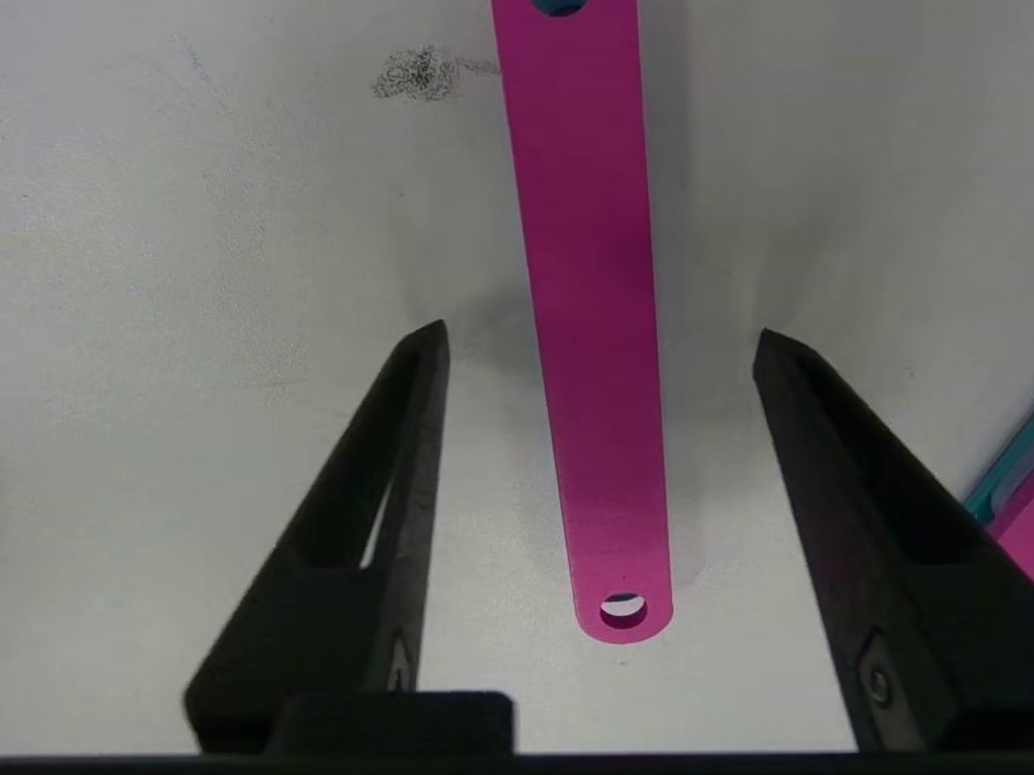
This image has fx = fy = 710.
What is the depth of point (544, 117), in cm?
10.2
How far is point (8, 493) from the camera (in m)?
0.140
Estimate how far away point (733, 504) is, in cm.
14.5
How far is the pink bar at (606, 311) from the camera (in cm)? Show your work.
Physical size: about 2.0 cm
Edges: (534, 316), (656, 309)
Size in the image = sqrt((656 - 534)^2 + (316 - 309)^2) = 122 px
Distance = focal length * physical size / size in the image = 710 * 2.0 / 122 = 11.6 cm
